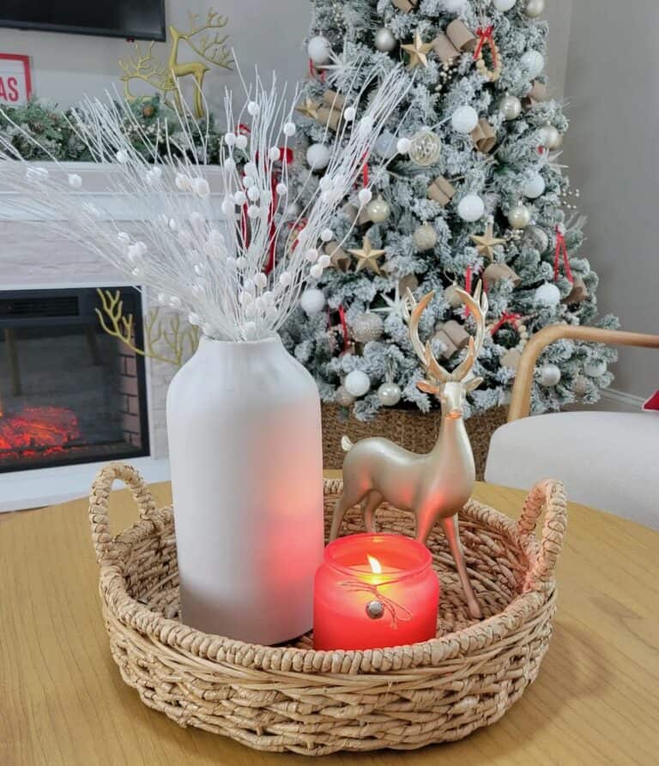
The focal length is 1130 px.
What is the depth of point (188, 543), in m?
0.982
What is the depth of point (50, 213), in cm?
95.1
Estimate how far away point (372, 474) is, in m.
1.032
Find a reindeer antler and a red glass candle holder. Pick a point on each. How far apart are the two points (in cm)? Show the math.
Reindeer antler: at (419, 343), depth ≈ 98.8 cm
Red glass candle holder: at (374, 594), depth ≈ 91.9 cm
Difference in the image plane ≈ 21.0 cm
Depth difference = 98.8 - 91.9 = 6.9 cm
Total distance = √(difference in the image plane² + depth difference²) = √(21.0² + 6.9²) = 22.1 cm
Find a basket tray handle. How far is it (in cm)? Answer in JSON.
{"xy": [550, 531], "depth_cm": 94.4}
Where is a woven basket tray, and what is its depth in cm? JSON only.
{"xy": [336, 680], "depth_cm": 83.8}
